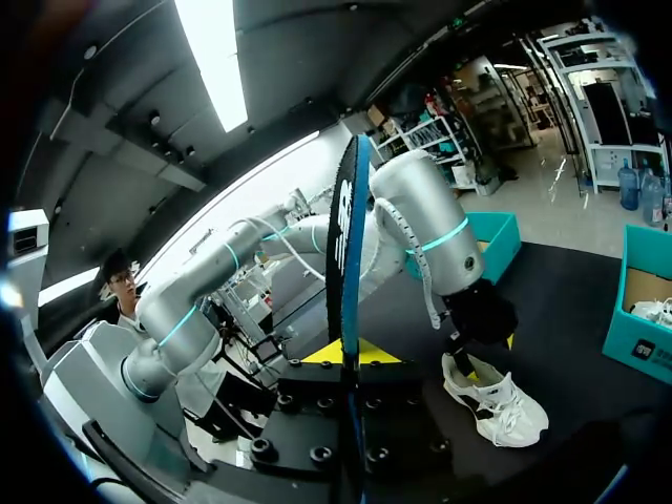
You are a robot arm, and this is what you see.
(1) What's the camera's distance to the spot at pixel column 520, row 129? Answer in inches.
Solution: It's roughly 132.4 in from the lens.
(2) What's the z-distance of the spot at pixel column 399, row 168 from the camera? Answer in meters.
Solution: The spot at pixel column 399, row 168 sits about 0.247 m away.
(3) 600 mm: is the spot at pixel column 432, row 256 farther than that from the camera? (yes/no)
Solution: no
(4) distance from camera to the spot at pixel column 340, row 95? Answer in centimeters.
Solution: Its depth is about 419.1 cm.
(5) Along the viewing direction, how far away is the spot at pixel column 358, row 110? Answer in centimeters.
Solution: Roughly 460.7 cm from the viewpoint.
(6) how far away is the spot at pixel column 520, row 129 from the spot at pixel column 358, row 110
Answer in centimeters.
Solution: roughly 401.8 cm
